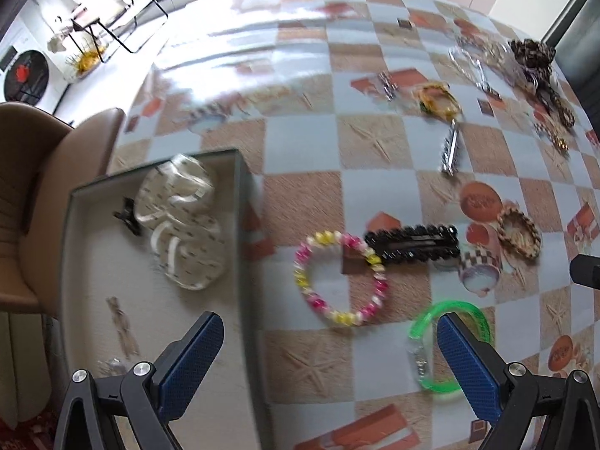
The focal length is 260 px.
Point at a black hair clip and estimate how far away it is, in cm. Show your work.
Position in the image: (430, 242)
Endpoints: (410, 226), (413, 261)
Size in pixels = √((413 − 410)² + (261 − 226)²) = 35 px
Actual size ≈ 2.7 cm
Depth = focal length × actual size ÷ size in pixels = 260 × 2.7 ÷ 35 = 20.1 cm
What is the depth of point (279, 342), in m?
0.183
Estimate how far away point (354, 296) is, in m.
0.193
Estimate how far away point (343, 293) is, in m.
0.194
